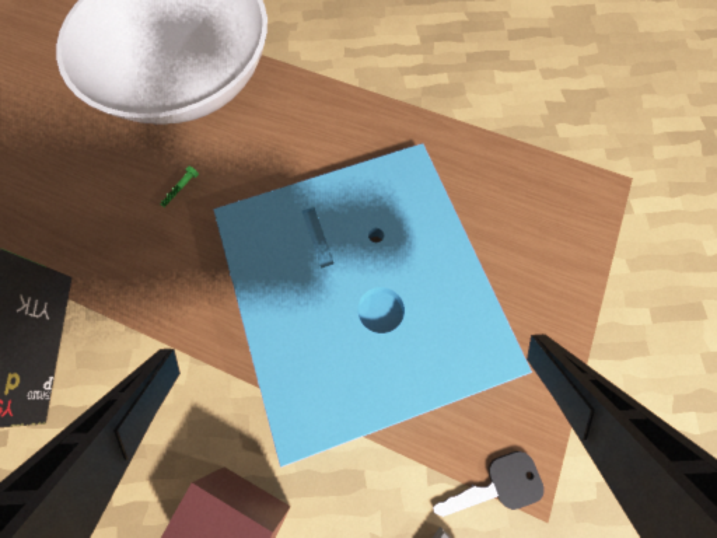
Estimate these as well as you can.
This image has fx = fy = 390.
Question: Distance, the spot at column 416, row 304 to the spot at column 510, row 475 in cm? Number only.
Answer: 9

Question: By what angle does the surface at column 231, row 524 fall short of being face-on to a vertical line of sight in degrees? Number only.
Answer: 0

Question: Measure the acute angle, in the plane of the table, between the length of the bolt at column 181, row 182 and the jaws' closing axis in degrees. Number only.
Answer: 55

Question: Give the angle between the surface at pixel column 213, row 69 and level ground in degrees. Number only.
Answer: 0

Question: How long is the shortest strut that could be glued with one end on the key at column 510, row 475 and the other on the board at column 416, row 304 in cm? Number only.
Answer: 3

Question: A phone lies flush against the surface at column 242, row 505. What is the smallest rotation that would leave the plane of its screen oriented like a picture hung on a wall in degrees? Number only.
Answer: 1

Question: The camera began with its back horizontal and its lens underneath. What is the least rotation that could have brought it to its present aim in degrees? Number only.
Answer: 18

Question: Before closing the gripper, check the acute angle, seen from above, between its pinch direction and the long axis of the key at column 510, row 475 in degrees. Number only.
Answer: 15

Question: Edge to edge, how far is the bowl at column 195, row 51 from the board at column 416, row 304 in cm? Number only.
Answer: 6

